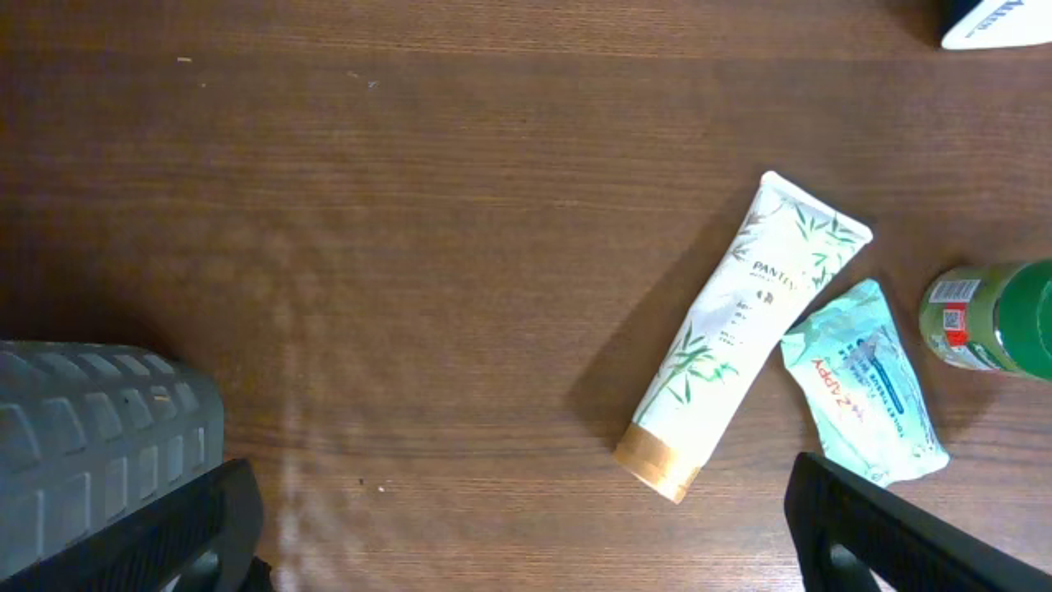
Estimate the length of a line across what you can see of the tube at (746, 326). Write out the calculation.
Actual span ≈ 20.9 cm
Endpoints: (653, 487), (820, 202)
Span in the image = sqrt((820 - 653)^2 + (487 - 202)^2) = 330 px
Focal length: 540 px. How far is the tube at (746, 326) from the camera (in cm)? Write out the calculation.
Distance from the camera = focal length * actual span / span in the image = 540 * 20.9 / 330 = 34.2 cm
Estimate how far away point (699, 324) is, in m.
0.33
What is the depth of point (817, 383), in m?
0.33
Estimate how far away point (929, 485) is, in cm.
35.2
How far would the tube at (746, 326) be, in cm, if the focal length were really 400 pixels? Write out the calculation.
Distance from the camera = focal length * actual span / span in the image = 400 * 20.9 / 330 = 25.3 cm
